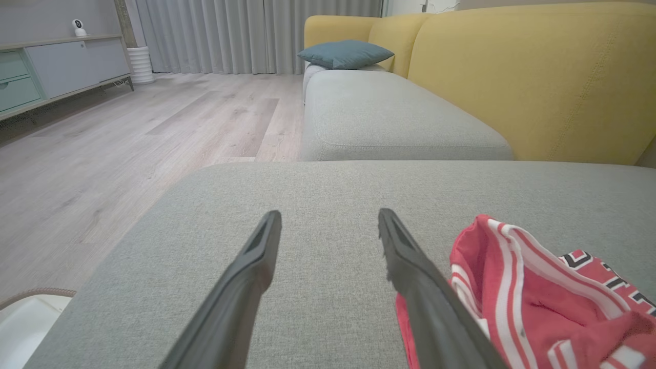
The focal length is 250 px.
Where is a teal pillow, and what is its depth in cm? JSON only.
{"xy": [345, 54], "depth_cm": 153.4}
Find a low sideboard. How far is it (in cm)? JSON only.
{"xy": [61, 67], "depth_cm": 163.2}
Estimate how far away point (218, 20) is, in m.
3.034
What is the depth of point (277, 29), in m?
3.151
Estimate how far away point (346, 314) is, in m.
0.209
